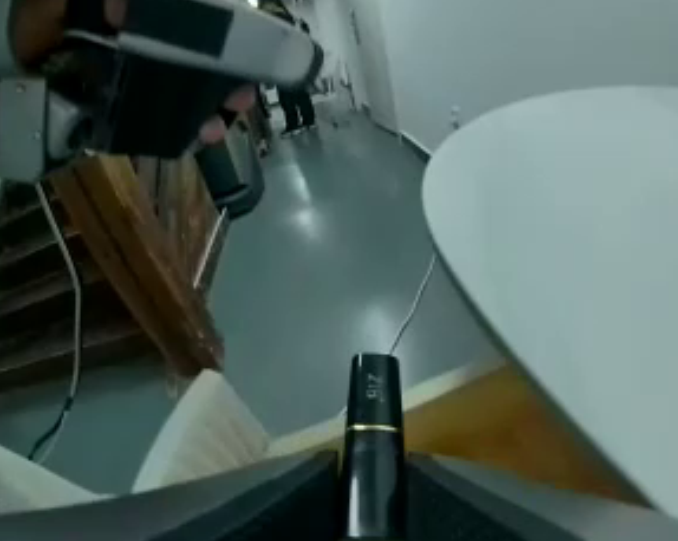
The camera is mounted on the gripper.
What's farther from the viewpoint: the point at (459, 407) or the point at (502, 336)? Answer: the point at (459, 407)
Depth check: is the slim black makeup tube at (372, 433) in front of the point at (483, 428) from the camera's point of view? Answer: yes
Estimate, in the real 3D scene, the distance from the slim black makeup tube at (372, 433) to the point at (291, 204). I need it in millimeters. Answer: 2182 millimetres
